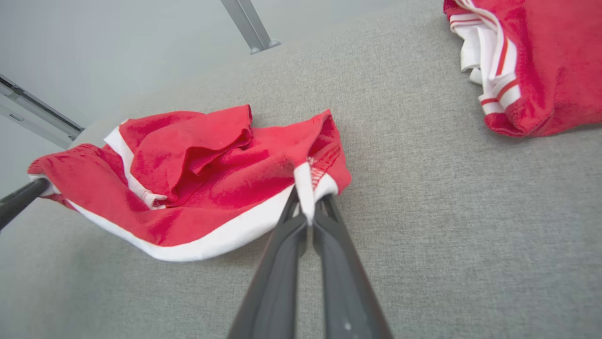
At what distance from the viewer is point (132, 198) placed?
0.189 m

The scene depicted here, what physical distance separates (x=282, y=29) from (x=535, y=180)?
2.275ft

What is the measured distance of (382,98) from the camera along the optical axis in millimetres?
215

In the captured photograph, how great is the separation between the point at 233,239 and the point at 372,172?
0.374 feet

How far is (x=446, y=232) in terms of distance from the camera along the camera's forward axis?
144 mm

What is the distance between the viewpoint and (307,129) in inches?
7.93

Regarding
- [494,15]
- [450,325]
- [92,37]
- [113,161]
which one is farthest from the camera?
[92,37]

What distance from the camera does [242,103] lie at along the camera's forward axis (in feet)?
0.980

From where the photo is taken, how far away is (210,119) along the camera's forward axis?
245 mm

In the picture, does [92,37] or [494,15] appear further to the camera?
[92,37]

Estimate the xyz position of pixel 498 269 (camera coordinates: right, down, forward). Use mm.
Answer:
(112, 56, 126)

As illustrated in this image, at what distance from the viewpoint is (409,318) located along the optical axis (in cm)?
13.2

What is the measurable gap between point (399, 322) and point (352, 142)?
133 mm

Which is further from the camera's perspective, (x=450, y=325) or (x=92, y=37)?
(x=92, y=37)

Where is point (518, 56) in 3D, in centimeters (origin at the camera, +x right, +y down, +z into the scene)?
(16.1, -8.3, 16.2)

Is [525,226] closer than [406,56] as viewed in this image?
Yes

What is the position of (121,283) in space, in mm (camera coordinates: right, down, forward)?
(-184, 118, 232)

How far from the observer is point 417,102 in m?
0.199

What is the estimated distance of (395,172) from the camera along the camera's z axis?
0.175 metres

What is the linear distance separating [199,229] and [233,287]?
0.204ft

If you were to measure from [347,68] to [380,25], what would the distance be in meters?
0.087

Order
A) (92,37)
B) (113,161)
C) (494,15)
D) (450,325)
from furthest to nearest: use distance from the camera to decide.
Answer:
(92,37)
(113,161)
(494,15)
(450,325)

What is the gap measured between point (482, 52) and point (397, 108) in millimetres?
74
